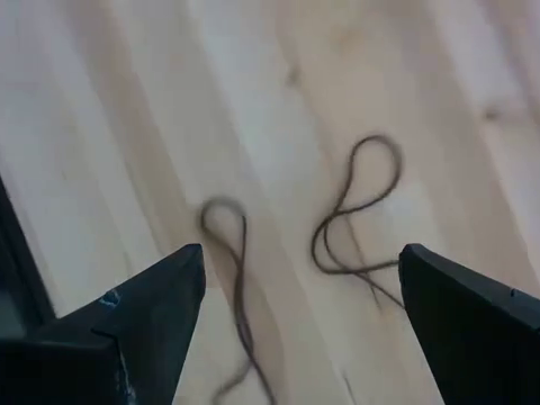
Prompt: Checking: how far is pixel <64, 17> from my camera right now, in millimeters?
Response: That's 217 mm.

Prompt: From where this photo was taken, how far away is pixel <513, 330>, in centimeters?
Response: Close to 6.3 cm.

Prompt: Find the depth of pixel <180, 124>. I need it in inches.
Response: 8.6 in from the camera.

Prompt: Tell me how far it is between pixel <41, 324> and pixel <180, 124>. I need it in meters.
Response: Roughly 0.146 m.

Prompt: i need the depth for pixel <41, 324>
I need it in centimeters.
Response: It's roughly 22.0 cm from the lens.

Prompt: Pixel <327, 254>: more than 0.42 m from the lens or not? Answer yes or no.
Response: no

